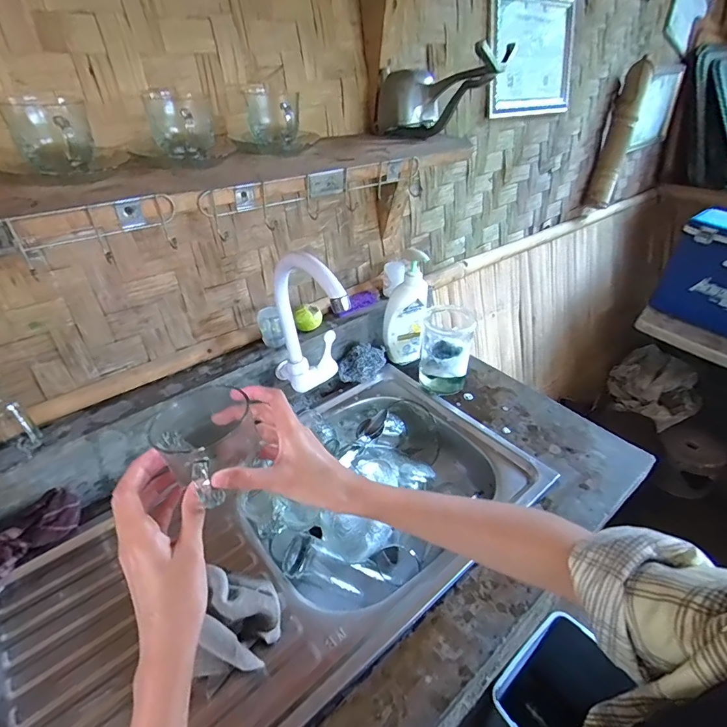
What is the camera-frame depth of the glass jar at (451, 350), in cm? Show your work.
Opposite edges: (453, 305), (437, 394)
Real size across the line of sight ≈ 17.9 cm
Size in the image = √((453 - 437)² + (394 - 305)²) = 90 px
Focal length ≈ 420 px
Depth = focal length × real size / size in the image = 420 × 17.9 / 90 = 83.5 cm
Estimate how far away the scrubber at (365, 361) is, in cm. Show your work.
Opposite edges: (337, 362), (387, 362)
Real size across the line of sight ≈ 10.1 cm
Size in the image = 387 - 337 = 50 px
Depth = focal length × real size / size in the image = 420 × 10.1 / 50 = 84.8 cm
